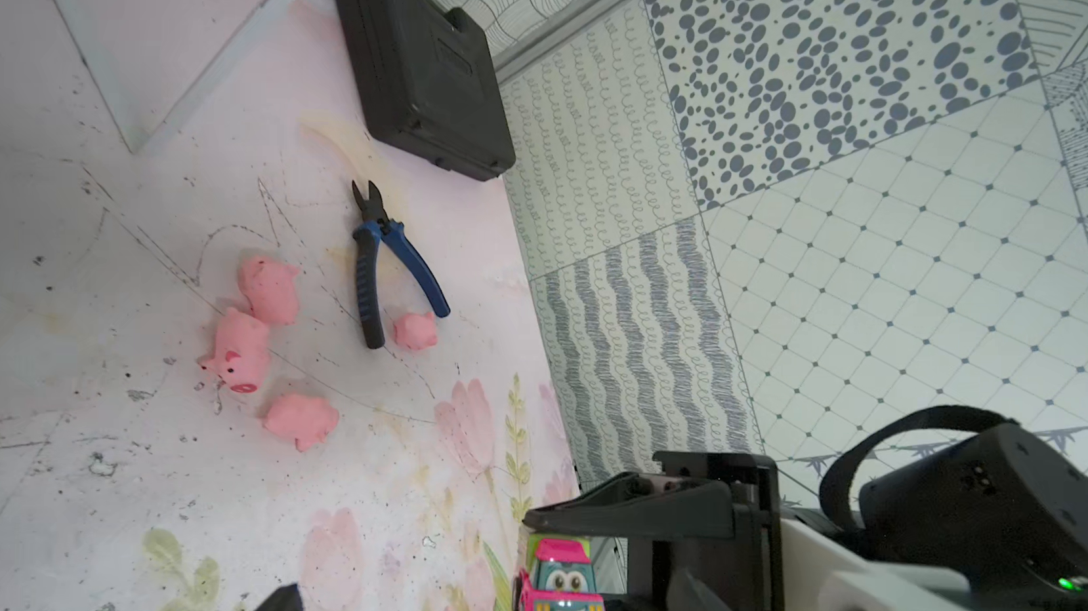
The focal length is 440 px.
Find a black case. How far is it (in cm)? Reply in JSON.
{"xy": [420, 58], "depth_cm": 45.2}
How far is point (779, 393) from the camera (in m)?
0.626
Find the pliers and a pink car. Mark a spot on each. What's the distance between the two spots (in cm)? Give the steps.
Pliers: pixel (381, 230), depth ~ 42.7 cm
Pink car: pixel (556, 602), depth ~ 15.6 cm
Offset in the image plane ~ 23.5 cm
Depth offset = 42.7 - 15.6 = 27.1 cm
Distance = sqrt(offset in the image plane**2 + depth offset**2) = sqrt(23.5**2 + 27.1**2) = 35.9 cm
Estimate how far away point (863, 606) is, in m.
0.119
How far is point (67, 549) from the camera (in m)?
0.206
